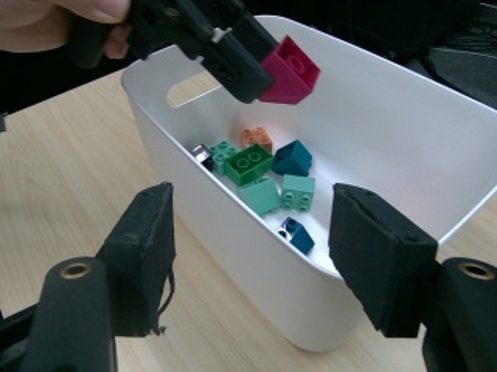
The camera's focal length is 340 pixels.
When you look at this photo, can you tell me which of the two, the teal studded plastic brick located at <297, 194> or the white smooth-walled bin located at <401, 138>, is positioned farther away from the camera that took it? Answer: the teal studded plastic brick
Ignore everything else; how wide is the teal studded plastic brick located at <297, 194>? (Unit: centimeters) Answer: about 2.9 centimeters
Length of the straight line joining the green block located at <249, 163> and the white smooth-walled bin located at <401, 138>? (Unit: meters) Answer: about 0.152 meters
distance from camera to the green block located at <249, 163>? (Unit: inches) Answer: about 14.8 inches
